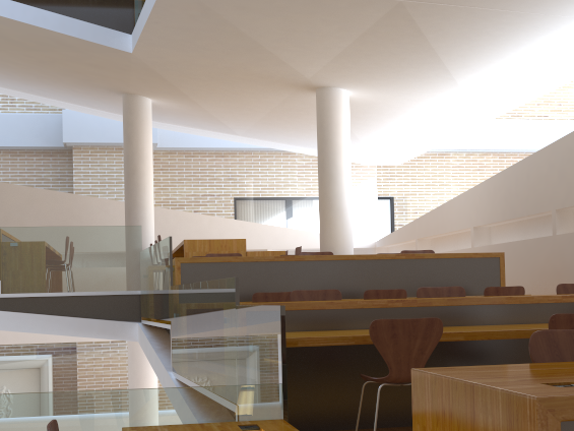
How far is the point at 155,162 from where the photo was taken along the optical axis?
15.5 metres

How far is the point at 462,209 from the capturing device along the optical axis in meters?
11.8

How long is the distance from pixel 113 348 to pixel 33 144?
3637 millimetres

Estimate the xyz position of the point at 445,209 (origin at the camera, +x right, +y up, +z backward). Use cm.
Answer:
(218, 7, -1242)

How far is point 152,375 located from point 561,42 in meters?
7.42

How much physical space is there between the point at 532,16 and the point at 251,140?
8079 mm

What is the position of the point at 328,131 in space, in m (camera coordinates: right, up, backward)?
(0.53, 1.05, -11.46)

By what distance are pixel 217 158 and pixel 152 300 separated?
6.54 metres

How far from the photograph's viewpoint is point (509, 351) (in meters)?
5.62

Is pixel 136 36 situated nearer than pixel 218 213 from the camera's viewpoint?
Yes

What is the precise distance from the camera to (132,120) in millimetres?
13355

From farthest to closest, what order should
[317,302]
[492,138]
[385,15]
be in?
1. [492,138]
2. [385,15]
3. [317,302]

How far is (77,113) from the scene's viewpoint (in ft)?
50.2

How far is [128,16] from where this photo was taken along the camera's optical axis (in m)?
11.2

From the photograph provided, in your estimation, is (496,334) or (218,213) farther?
(218,213)

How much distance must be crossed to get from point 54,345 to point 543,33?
9.63 m

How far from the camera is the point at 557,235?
9.25 meters

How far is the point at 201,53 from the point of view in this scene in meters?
10.5

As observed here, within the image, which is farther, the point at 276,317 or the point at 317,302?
the point at 317,302

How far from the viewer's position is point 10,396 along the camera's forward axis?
164 inches

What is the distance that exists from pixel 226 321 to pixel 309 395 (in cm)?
73

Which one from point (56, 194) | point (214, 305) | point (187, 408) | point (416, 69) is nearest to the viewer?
point (187, 408)

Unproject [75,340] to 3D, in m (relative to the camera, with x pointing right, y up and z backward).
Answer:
(-3.47, -2.04, -14.71)
